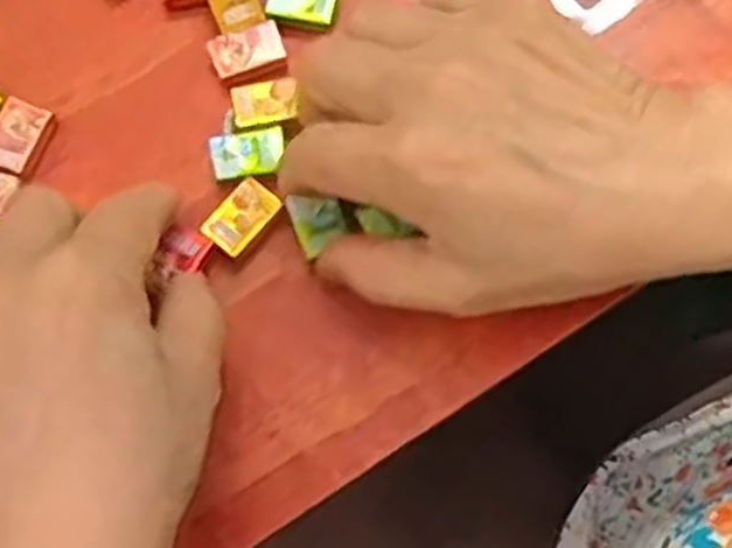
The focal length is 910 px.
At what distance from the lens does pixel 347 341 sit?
0.989 feet

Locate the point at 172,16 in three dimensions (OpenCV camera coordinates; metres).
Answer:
(-0.072, -0.095, 0.339)

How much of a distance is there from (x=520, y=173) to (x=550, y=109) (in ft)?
0.065

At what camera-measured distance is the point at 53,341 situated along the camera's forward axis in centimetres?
21.7

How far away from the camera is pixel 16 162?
1.033ft

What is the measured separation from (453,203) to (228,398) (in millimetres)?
105

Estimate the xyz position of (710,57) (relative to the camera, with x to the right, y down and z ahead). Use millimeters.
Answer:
(125, -79, 329)

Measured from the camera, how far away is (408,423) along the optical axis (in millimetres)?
295

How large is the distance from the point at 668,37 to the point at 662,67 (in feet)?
0.040

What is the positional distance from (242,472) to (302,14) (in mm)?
163

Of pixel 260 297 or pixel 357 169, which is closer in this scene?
pixel 357 169

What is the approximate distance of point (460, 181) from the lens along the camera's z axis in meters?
0.242

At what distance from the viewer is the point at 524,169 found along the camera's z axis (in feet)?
0.790

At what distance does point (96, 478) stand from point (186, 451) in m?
0.026

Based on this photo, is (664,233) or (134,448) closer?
(134,448)

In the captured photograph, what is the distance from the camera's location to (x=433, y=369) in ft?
0.978

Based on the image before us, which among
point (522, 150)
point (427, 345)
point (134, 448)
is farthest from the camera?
point (427, 345)

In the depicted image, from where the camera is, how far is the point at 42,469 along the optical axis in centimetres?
20.7

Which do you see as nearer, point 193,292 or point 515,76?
point 515,76

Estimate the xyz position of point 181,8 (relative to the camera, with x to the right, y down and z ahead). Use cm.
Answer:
(-6.8, -9.8, 33.9)

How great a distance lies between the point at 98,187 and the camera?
1.054 ft

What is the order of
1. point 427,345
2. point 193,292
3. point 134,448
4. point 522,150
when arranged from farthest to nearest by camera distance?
point 427,345, point 193,292, point 522,150, point 134,448

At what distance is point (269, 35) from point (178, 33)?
36 mm
